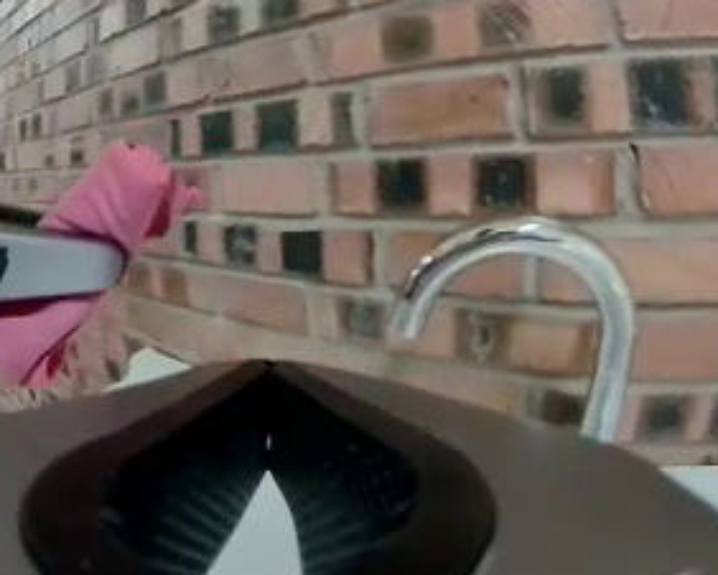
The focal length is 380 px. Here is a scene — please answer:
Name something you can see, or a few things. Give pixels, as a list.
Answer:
- faucet (617,339)

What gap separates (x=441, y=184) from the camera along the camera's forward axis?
300 millimetres

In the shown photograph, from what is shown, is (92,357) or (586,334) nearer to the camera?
(586,334)

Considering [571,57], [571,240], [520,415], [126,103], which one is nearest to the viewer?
[571,240]

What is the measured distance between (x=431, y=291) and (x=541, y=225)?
0.07 m

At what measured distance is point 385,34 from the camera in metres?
0.27

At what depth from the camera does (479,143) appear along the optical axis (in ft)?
0.92

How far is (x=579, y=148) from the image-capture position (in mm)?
258

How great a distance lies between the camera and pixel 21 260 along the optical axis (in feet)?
0.42

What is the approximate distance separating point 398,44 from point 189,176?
0.27 metres

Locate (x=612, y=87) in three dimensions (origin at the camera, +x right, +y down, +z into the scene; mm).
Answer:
(186, -126, 234)

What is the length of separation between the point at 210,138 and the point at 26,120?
0.52 meters

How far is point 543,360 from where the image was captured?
31.7cm

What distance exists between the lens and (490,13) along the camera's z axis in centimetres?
24.2

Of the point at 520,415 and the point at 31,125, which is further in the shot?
the point at 31,125

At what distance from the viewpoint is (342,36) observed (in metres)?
0.28

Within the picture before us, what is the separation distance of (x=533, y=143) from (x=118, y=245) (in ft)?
0.92

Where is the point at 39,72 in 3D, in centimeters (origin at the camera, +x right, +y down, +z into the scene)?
(-56.9, -36.2, 46.0)
